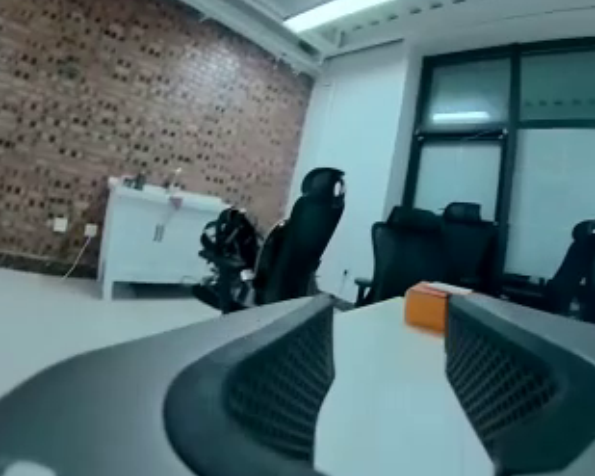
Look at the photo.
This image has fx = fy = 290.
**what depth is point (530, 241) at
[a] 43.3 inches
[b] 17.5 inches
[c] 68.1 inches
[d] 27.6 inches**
c

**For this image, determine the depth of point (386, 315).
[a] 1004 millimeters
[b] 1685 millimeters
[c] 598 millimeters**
c

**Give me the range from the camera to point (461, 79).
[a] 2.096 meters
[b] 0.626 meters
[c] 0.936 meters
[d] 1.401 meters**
a

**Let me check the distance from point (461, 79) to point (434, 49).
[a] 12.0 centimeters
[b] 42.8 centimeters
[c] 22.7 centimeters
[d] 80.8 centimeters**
b

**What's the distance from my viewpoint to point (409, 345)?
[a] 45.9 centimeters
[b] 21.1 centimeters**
a

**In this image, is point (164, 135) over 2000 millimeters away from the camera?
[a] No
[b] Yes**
b

